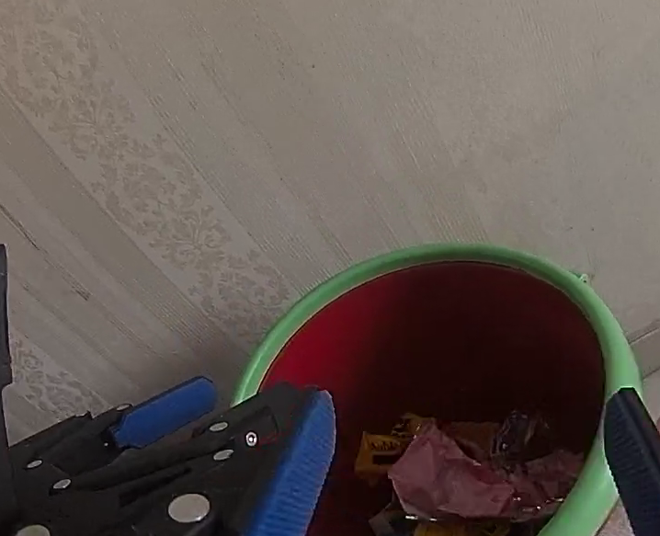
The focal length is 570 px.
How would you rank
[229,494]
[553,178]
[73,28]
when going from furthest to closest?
[553,178], [73,28], [229,494]

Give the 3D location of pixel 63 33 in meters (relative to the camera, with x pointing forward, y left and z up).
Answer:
(0.343, 0.196, 0.157)

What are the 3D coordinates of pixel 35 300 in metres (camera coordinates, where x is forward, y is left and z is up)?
(0.488, 0.285, -0.030)

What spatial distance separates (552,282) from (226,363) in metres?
0.363

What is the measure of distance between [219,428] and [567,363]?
23.1cm

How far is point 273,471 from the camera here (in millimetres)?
88

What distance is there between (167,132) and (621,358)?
13.34 inches

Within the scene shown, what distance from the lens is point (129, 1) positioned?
0.337 m

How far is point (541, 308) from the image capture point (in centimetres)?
32.6

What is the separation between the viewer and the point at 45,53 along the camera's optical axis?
0.349 meters

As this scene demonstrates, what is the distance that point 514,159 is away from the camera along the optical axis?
452mm

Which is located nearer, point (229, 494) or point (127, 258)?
point (229, 494)

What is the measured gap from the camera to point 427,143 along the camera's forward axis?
1.427 ft

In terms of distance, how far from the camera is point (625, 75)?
40.6cm

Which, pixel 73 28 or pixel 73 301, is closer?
pixel 73 28

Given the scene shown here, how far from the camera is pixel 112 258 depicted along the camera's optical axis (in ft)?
1.541

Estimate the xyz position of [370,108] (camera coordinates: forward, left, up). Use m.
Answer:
(0.411, -0.028, 0.119)

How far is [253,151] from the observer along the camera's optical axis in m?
0.423

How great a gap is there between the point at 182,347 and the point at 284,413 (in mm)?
365

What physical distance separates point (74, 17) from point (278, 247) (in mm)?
252

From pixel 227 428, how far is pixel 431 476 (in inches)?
8.60

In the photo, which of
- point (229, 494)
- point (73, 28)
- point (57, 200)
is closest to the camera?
point (229, 494)
